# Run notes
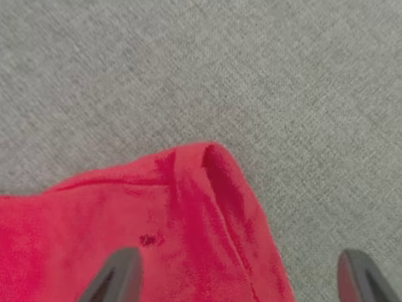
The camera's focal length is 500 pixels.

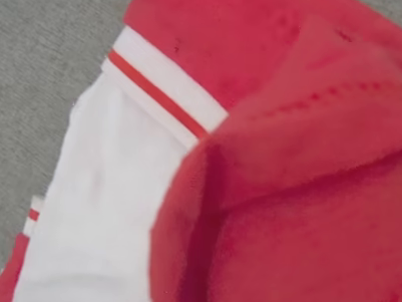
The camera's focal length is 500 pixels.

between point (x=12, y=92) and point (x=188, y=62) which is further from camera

Point (x=12, y=92).

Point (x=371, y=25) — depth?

16.1 centimeters.

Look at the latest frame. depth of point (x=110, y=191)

16.9 centimeters.

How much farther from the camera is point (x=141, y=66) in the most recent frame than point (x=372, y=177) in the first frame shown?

2.3 centimeters.

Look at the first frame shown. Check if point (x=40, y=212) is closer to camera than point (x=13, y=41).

Yes.

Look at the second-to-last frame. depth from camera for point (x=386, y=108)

15.8 centimeters.

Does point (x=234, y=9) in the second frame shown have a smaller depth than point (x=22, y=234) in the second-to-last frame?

No.

